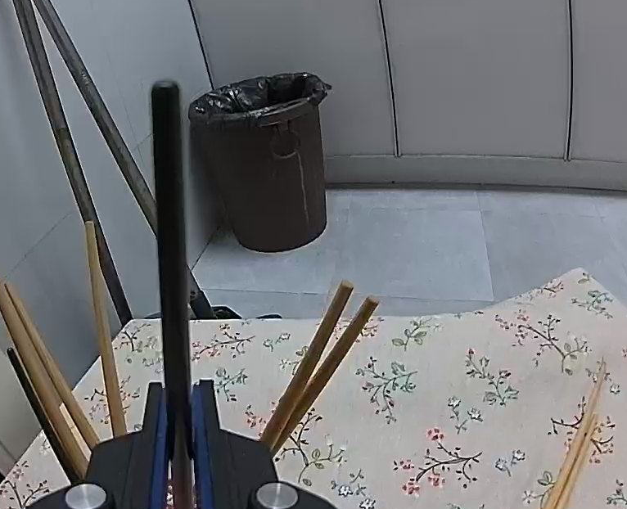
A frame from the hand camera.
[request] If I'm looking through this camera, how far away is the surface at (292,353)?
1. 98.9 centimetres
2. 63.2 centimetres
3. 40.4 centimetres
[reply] 3.
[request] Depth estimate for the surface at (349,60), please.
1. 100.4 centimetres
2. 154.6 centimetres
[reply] 1.
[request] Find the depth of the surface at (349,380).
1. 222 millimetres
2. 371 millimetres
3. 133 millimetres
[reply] 2.
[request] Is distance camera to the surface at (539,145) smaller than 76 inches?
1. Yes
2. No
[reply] 1.
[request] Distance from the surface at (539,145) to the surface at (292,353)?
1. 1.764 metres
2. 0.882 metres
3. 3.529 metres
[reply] 2.
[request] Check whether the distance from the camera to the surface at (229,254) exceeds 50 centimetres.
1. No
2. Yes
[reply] 2.
